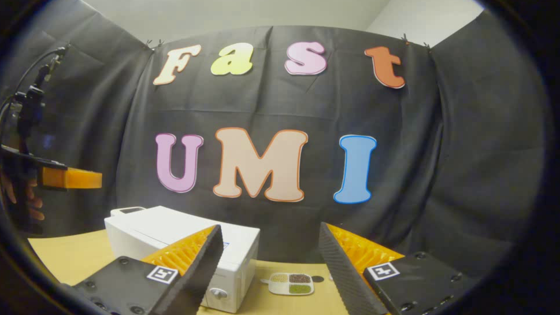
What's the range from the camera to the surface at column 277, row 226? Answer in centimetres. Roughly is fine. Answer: 70 centimetres
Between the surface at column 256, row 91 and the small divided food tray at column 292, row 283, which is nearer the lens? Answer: the small divided food tray at column 292, row 283
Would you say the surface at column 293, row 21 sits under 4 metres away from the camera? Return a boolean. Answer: true
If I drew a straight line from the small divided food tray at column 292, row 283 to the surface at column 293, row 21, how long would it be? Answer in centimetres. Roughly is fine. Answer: 254 centimetres
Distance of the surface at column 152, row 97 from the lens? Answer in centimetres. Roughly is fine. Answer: 79 centimetres
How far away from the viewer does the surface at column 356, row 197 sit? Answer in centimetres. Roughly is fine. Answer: 66 centimetres
